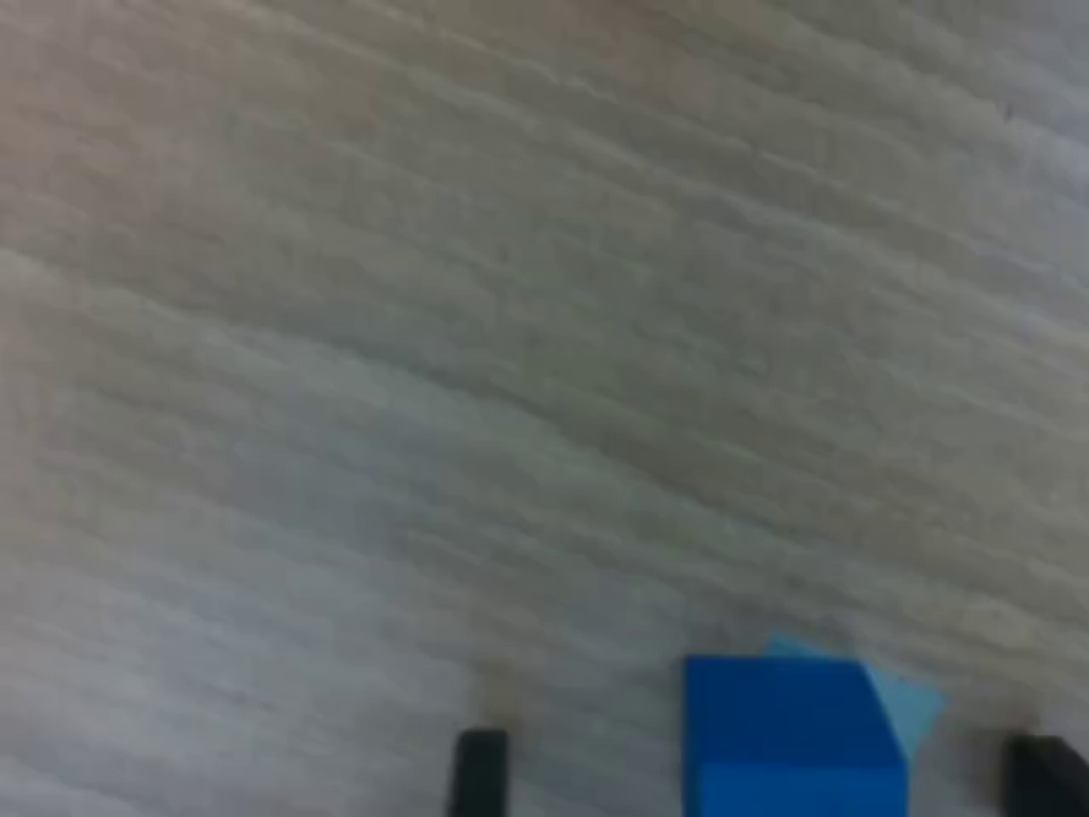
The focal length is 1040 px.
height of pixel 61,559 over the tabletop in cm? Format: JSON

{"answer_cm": 0.0}

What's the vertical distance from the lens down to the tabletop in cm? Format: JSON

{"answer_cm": 13.7}

